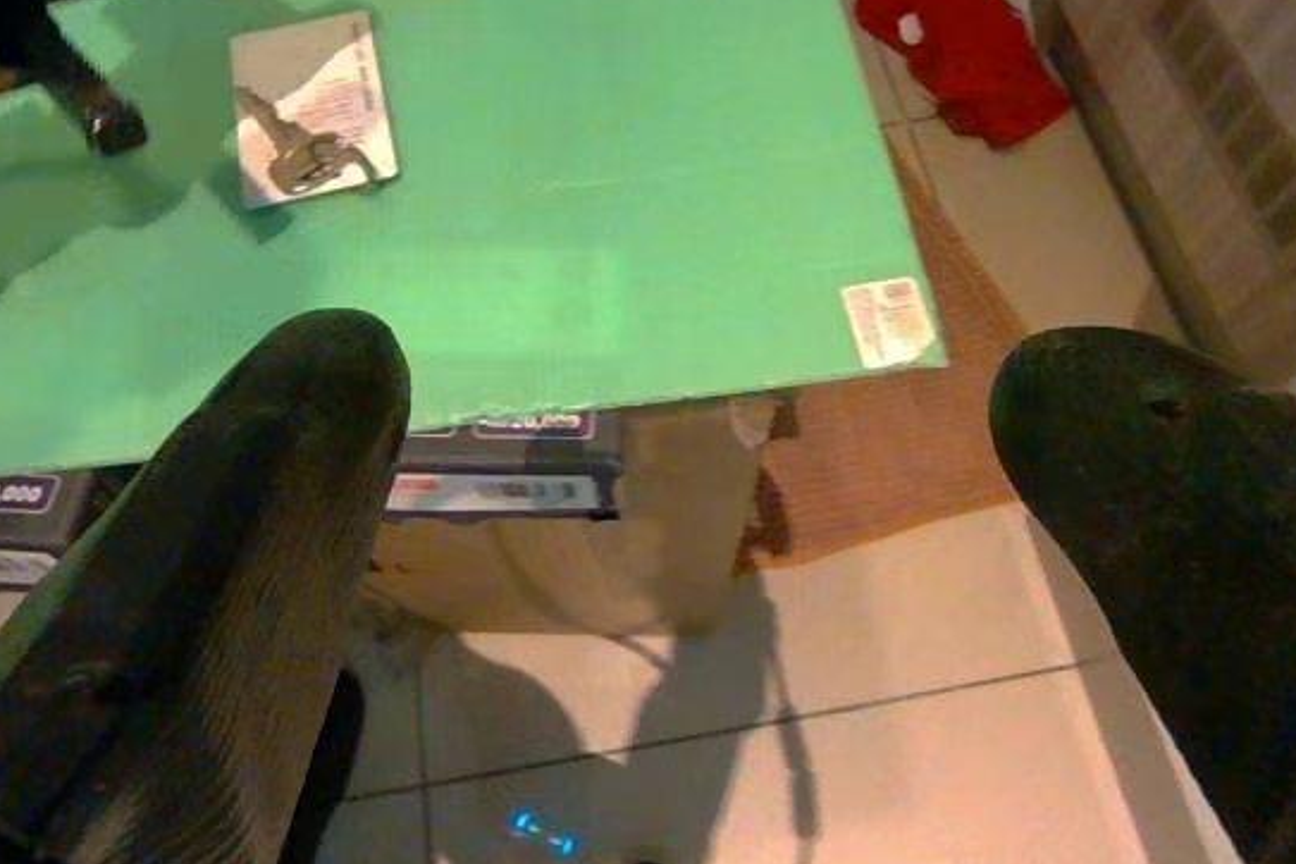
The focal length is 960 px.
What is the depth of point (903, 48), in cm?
102.9
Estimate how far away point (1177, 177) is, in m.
0.82
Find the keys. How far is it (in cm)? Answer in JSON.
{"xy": [301, 149], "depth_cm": 32.3}
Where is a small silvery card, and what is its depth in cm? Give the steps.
Pixel: (318, 101)
Opposite edges: (237, 122), (385, 94)
Apparent size = sqrt((385 - 237)**2 + (122 - 94)**2) = 151 px
True size ~ 5.1 cm
Distance from the camera = focal length * true size / apparent size = 960 * 5.1 / 151 = 32.4 cm
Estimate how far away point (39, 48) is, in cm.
25.0
